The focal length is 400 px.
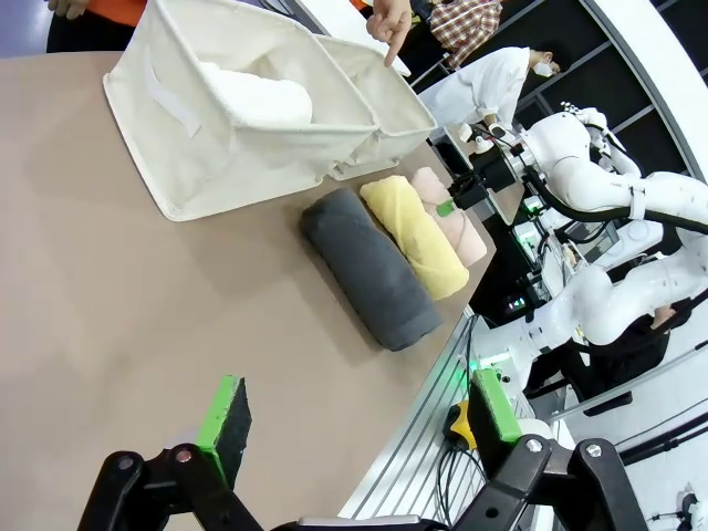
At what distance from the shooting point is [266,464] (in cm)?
31.9

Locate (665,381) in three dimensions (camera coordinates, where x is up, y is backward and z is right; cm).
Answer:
(-75.9, -211.3, 216.9)

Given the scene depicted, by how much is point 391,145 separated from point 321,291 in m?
0.306

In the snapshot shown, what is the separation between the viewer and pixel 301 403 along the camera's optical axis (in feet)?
1.249

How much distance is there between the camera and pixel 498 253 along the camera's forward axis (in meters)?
2.029

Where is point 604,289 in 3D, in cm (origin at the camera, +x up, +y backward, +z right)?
(-3.9, -77.8, 56.3)

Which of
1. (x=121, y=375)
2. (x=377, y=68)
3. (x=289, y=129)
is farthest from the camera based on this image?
(x=377, y=68)

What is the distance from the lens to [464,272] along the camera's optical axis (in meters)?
0.636

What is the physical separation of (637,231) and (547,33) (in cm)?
227.6

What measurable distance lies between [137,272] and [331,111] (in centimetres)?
35.6

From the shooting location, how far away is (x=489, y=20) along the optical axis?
277.0cm

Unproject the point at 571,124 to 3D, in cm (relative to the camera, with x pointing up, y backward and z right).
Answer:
(28.5, -66.2, 42.2)

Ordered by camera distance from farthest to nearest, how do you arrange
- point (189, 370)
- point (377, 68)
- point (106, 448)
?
point (377, 68) > point (189, 370) > point (106, 448)

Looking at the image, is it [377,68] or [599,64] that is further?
[599,64]

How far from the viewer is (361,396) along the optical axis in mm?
443

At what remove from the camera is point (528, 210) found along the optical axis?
2.302 metres

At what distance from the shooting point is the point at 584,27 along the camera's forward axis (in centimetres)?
308.3

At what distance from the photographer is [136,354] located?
0.933 feet

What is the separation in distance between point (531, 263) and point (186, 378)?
1.896 meters

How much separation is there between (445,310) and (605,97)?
3963mm

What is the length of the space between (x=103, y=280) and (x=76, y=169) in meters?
0.117

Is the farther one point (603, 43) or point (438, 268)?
point (603, 43)

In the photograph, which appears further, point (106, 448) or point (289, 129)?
point (289, 129)
